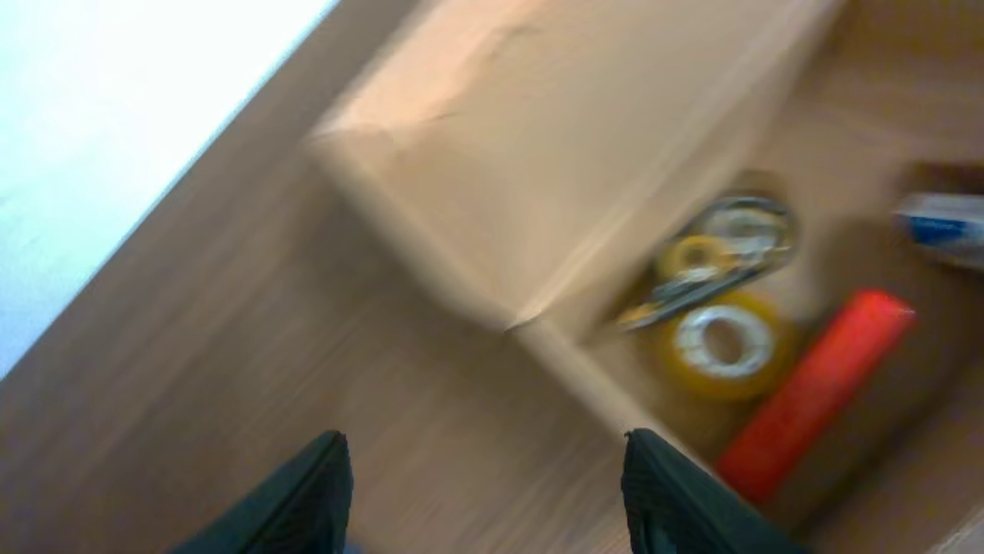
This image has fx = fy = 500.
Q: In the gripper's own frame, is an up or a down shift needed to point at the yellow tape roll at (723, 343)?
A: down
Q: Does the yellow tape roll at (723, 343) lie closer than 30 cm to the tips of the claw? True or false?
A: true
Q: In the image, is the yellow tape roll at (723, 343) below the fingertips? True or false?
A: false
